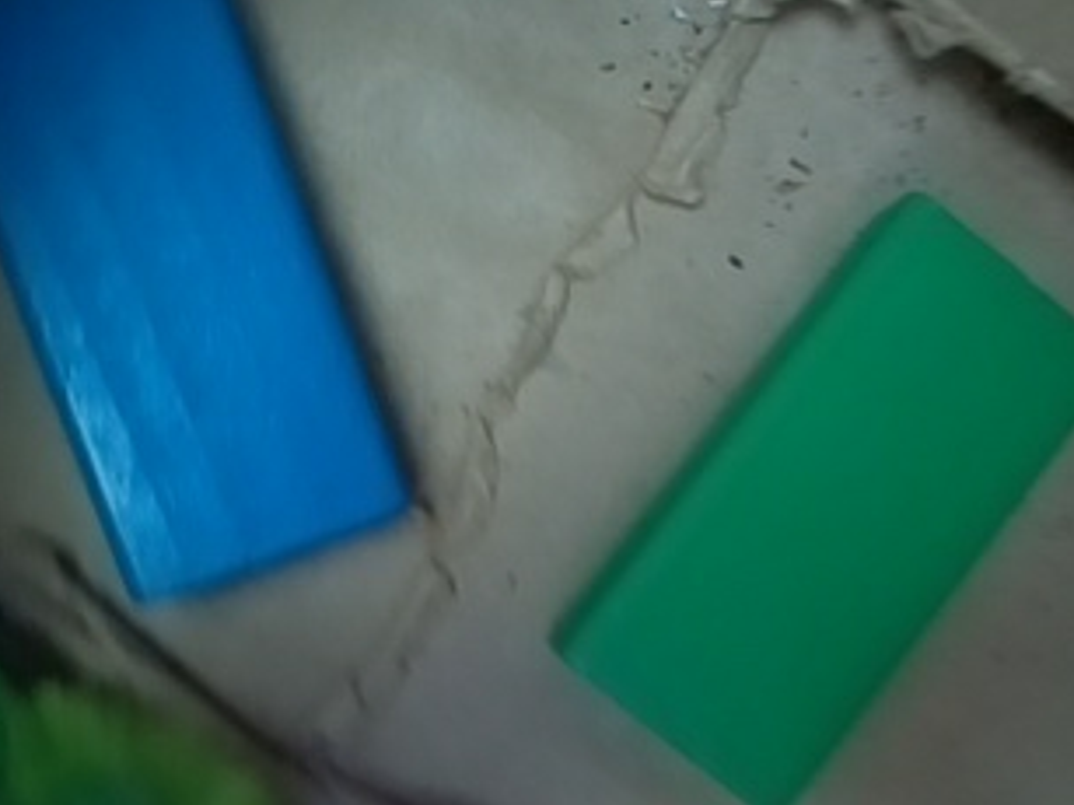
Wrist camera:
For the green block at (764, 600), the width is 3.0 centimeters.
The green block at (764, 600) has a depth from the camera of 11.8 centimeters.
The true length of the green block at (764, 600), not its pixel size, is 6.0 centimeters.
